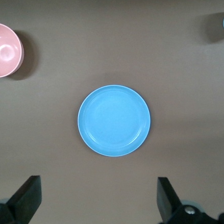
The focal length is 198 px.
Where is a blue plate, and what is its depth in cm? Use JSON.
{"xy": [114, 120], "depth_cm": 55.7}
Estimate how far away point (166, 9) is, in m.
0.528
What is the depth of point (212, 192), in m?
0.582
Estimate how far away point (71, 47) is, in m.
0.542
